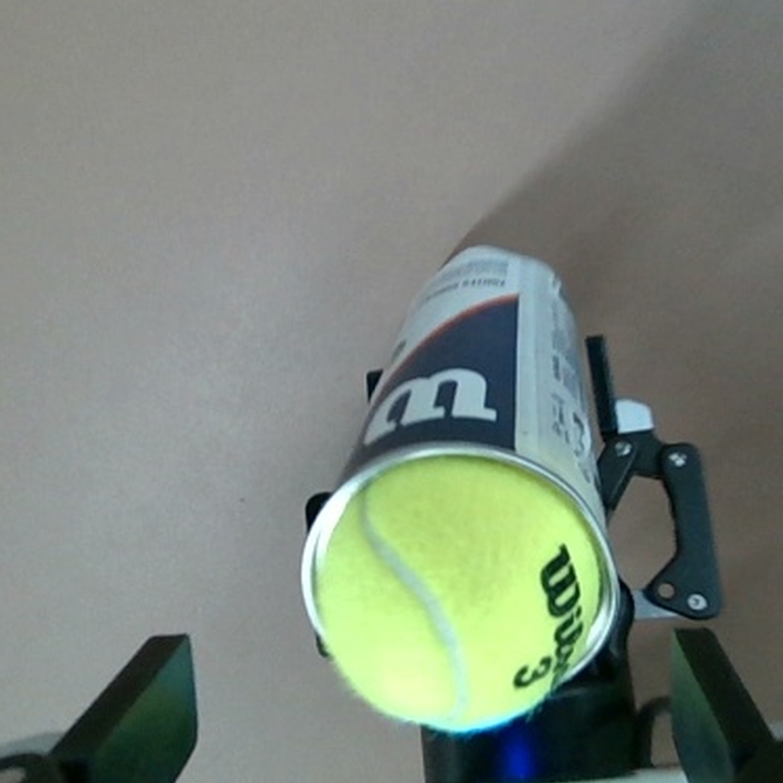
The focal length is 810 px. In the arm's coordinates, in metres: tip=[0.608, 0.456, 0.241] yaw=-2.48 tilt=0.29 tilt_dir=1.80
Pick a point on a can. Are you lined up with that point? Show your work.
Can: pixel (472, 398)
Where the gripper would land: (441, 621)
Gap right in the image ≈ 0.001 m
Gap up in the image ≈ 0.031 m
Image right, in the arm's axes = (cos(yaw), sin(yaw)) = (cos(-2.48), sin(-2.48)) = (-0.789, -0.614)
Image up, in the arm's axes = (-sin(yaw), cos(yaw)) = (0.614, -0.789)
Move = gap right × image right + gap up × image up = 0.001 × (-0.789, -0.614) + 0.031 × (0.614, -0.789) = (0.018, -0.025) m
Target = tip + move = (0.608, 0.456) + (0.018, -0.025) = (0.626, 0.431) m
Length of the move = √(0.018² + (-0.025)²) = 0.031 m
Lined up (within 0.02 m)? 0.031 ≥ 0.02, so no
